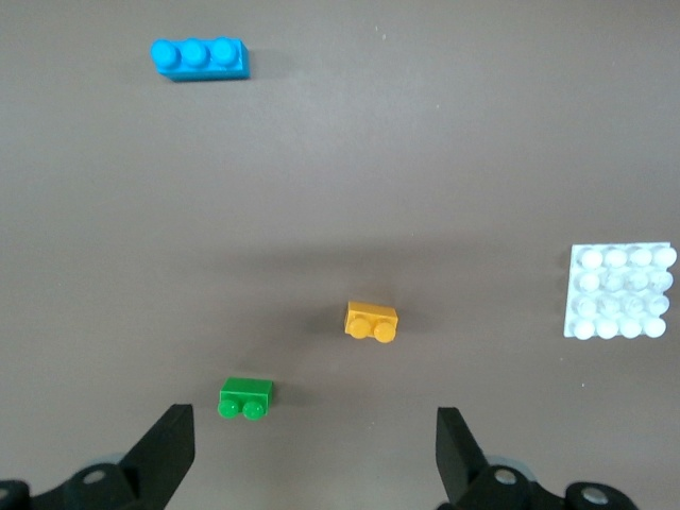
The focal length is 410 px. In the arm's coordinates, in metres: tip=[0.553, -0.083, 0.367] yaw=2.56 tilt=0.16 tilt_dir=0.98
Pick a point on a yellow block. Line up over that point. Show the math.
Yellow block: at (374, 321)
Going straight down, the gripper lands at: (335, 237)
Error right in the image ≈ 0.047 m
Error up in the image ≈ -0.098 m
Image right, in the arm's axes = (cos(yaw), sin(yaw)) = (cos(2.56), sin(2.56)) = (-0.836, 0.549)
Image up, in the arm's axes = (-sin(yaw), cos(yaw)) = (-0.549, -0.836)
Move = error right · image right + error up · image up = 0.047 · (-0.836, 0.549) + (-0.098) · (-0.549, -0.836) = (0.015, 0.108) m
New position = tip + move = (0.553, -0.083) + (0.015, 0.108) = (0.568, 0.025) m
Length of the move = √(0.015² + 0.108²) = 0.109 m
Already lined up (within 0.02 m)? 0.109 ≥ 0.02, so no
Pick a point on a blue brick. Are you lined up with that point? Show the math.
Blue brick: at (192, 58)
Going straight down, the gripper lands at: (335, 237)
Error right in the image ≈ -0.146 m
Error up in the image ≈ 0.203 m
Image right, in the arm's axes = (cos(yaw), sin(yaw)) = (cos(2.56), sin(2.56)) = (-0.836, 0.549)
Image up, in the arm's axes = (-sin(yaw), cos(yaw)) = (-0.549, -0.836)
Move = error right · image right + error up · image up = -0.146 · (-0.836, 0.549) + 0.203 · (-0.549, -0.836) = (0.011, -0.250) m
New position = tip + move = (0.553, -0.083) + (0.011, -0.250) = (0.564, -0.333) m
Length of the move = √(0.011² + (-0.250)²) = 0.250 m
Lined up (within 0.02 m)? 0.250 ≥ 0.02, so no
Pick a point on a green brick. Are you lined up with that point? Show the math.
Green brick: at (247, 397)
Going straight down, the gripper lands at: (335, 237)
Error right in the image ≈ -0.117 m
Error up in the image ≈ -0.198 m
Image right, in the arm's axes = (cos(yaw), sin(yaw)) = (cos(2.56), sin(2.56)) = (-0.836, 0.549)
Image up, in the arm's axes = (-sin(yaw), cos(yaw)) = (-0.549, -0.836)
Move = error right · image right + error up · image up = -0.117 · (-0.836, 0.549) + (-0.198) · (-0.549, -0.836) = (0.207, 0.101) m
New position = tip + move = (0.553, -0.083) + (0.207, 0.101) = (0.760, 0.018) m
Length of the move = √(0.207² + 0.101²) = 0.230 m
Lined up (within 0.02 m)? 0.230 ≥ 0.02, so no
